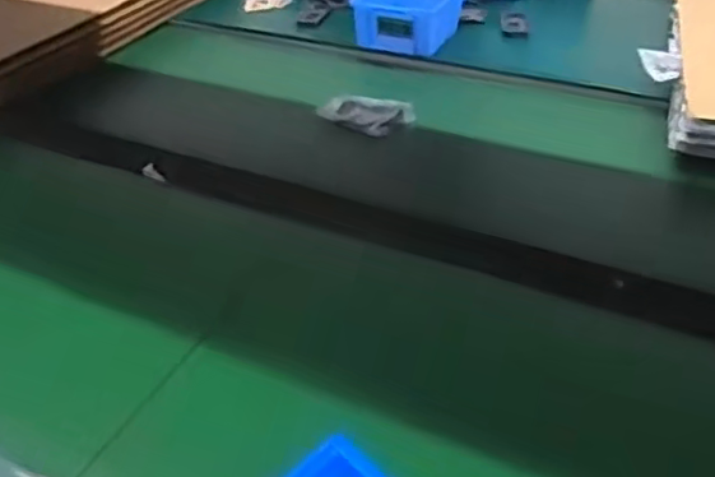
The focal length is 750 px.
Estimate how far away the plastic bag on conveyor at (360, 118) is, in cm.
84.3
